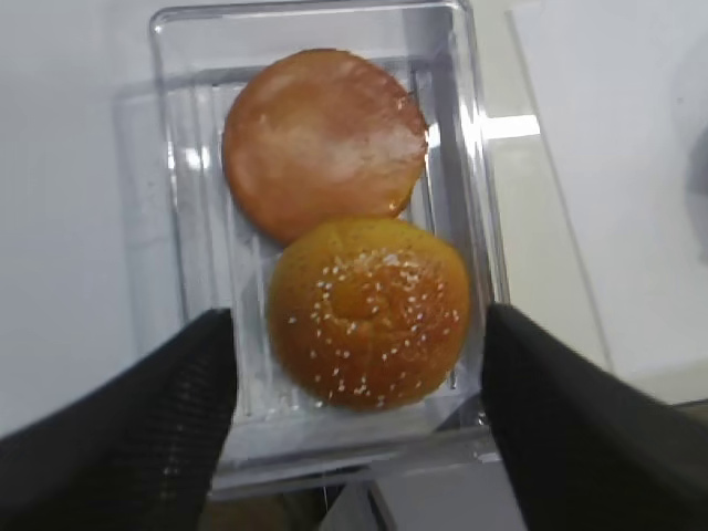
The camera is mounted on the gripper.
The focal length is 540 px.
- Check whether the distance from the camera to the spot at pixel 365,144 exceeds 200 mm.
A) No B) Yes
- B)
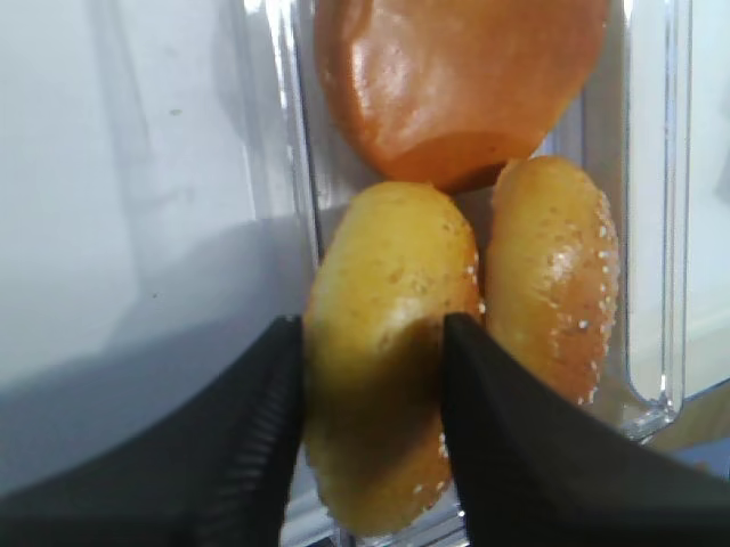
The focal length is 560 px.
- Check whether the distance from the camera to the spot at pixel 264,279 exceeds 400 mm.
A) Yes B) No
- B)
